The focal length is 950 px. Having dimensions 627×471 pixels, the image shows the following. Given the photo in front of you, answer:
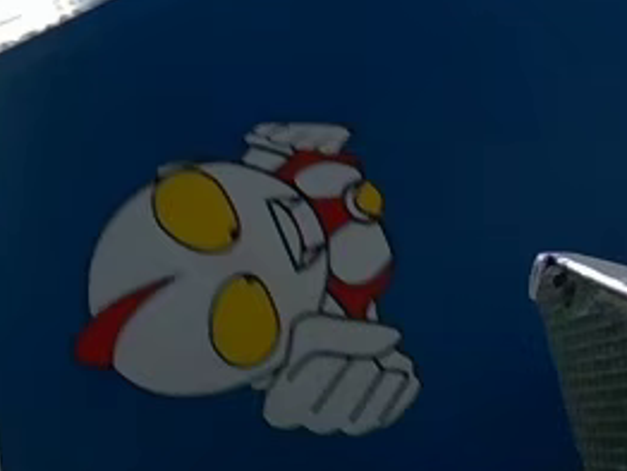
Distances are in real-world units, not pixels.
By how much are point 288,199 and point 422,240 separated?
1.32 inches

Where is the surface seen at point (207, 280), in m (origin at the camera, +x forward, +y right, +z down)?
(0.221, -0.025, 0.011)

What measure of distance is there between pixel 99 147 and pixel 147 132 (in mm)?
11

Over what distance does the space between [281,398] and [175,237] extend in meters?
0.049

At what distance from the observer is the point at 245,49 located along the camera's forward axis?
208 millimetres

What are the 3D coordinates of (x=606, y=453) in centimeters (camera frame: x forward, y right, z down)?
(9.7, 2.8, 2.1)

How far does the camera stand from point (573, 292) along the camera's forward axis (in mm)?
107

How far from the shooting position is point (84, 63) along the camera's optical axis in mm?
201

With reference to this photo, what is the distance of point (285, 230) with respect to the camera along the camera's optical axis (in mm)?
222

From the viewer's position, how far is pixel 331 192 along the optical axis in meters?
0.222

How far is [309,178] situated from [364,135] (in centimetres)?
1.6

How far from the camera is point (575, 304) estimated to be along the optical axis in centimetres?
10.6

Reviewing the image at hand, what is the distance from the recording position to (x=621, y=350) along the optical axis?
0.308 feet

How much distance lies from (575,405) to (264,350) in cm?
12.9

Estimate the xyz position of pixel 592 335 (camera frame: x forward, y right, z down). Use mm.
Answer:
(101, 27, 10)

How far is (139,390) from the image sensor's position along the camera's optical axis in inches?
8.83

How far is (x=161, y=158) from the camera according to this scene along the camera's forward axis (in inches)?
8.29
